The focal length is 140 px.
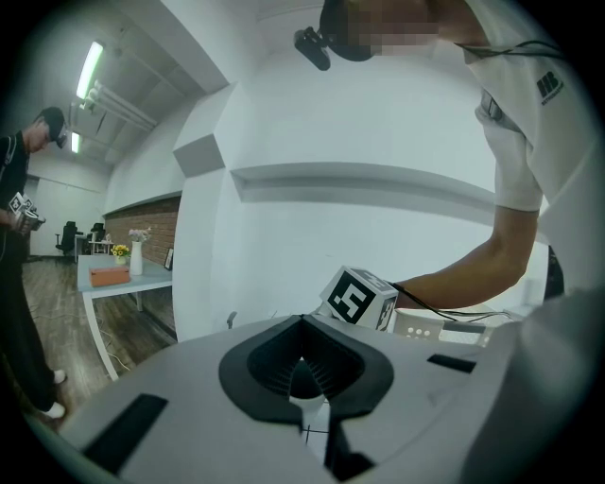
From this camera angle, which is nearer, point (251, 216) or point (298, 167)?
point (298, 167)

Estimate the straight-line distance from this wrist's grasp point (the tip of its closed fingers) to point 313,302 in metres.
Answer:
0.709

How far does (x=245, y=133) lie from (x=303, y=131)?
1.292 ft

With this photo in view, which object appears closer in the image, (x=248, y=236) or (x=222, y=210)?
(x=222, y=210)

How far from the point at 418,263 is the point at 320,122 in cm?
91.5

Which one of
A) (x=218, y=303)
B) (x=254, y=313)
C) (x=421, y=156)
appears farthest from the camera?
(x=254, y=313)

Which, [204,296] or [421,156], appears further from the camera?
[204,296]

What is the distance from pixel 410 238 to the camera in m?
0.644

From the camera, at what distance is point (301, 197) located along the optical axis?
2.616 ft

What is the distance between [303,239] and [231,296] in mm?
602

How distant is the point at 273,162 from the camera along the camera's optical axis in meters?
0.682

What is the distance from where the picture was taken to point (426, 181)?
56.9 centimetres

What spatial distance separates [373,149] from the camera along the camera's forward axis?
22.30 inches

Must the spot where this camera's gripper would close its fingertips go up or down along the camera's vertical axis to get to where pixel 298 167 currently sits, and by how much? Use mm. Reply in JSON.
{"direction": "up", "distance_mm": 443}

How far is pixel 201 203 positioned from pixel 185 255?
348mm

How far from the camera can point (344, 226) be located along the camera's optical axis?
733mm

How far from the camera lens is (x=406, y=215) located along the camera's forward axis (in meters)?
0.653

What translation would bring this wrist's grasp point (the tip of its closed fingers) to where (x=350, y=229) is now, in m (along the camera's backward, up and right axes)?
(-0.616, 0.122, 0.251)

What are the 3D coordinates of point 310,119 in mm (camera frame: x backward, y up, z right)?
(-650, 683, 53)

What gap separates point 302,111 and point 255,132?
312 millimetres

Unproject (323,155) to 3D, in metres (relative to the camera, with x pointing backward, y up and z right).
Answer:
(-0.621, 0.418, 0.110)

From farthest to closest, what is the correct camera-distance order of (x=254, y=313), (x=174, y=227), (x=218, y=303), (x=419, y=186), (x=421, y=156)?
(x=174, y=227), (x=254, y=313), (x=218, y=303), (x=419, y=186), (x=421, y=156)

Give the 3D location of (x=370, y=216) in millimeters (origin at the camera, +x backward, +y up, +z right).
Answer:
(-702, 133, 362)

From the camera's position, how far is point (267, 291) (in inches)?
32.48

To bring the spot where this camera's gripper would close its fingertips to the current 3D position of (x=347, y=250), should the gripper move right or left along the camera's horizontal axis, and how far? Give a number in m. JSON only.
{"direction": "right", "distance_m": 0.235}

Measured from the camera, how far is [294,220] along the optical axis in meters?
0.802

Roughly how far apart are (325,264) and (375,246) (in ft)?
0.916
